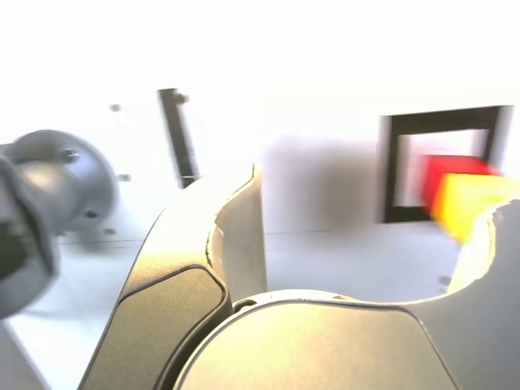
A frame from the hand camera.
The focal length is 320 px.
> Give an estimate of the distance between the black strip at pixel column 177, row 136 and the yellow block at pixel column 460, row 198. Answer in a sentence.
The estimated distance from the yellow block at pixel column 460, row 198 to the black strip at pixel column 177, row 136 is 0.233m.
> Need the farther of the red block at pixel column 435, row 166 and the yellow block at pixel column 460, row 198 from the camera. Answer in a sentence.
Of the red block at pixel column 435, row 166 and the yellow block at pixel column 460, row 198, the one with the larger depth is the red block.
